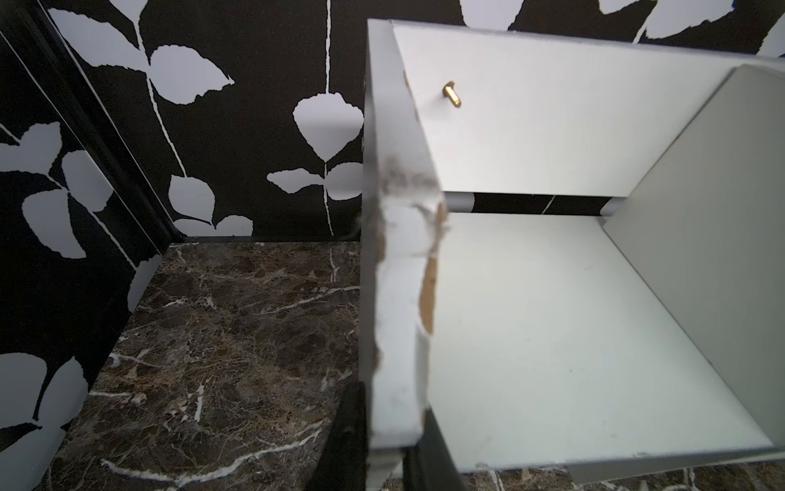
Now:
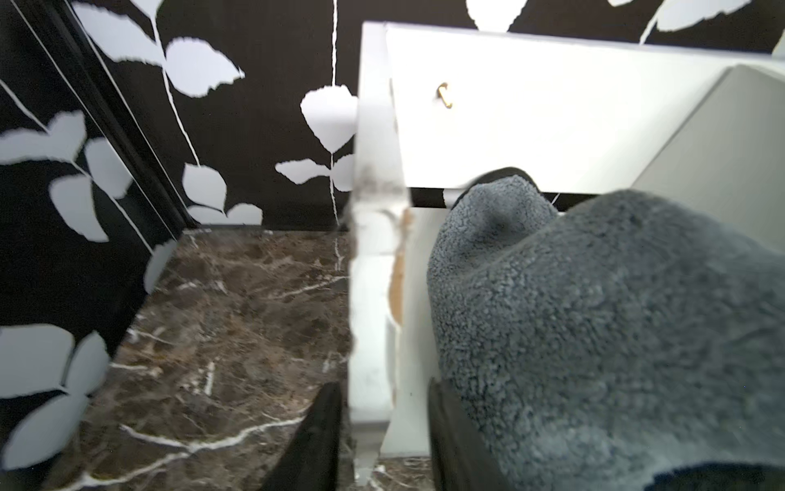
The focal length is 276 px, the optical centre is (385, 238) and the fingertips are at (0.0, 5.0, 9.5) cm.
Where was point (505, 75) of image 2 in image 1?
[515, 79]
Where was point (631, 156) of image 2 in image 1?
[635, 160]
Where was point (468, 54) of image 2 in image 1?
[475, 54]
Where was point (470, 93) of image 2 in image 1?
[478, 93]
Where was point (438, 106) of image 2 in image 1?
[446, 105]
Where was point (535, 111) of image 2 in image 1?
[544, 115]
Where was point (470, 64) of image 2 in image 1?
[479, 69]
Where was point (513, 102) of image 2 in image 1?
[522, 107]
